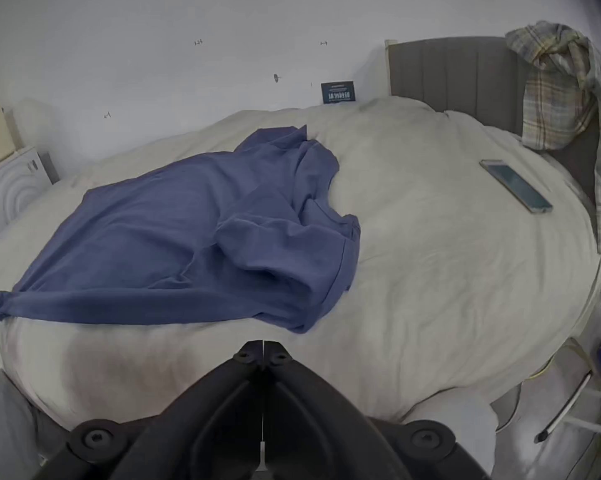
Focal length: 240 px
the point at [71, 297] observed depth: 16.8 cm
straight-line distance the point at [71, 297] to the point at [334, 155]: 43.6 cm
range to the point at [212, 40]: 82.9 cm
